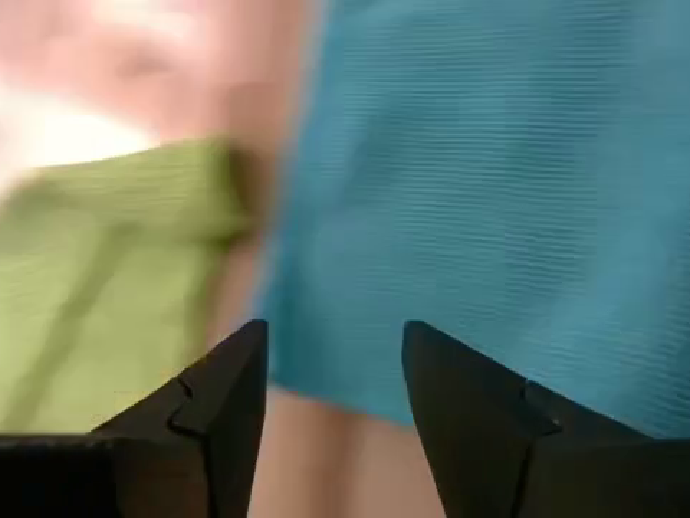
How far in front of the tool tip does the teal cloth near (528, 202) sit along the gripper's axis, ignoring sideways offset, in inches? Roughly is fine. approximately 2 in
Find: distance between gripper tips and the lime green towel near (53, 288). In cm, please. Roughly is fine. approximately 22 cm
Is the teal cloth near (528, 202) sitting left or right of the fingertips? right
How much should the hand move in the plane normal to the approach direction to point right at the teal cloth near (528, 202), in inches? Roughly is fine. 2 in to the right, 1 in up
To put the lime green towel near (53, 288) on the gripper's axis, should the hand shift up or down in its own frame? down
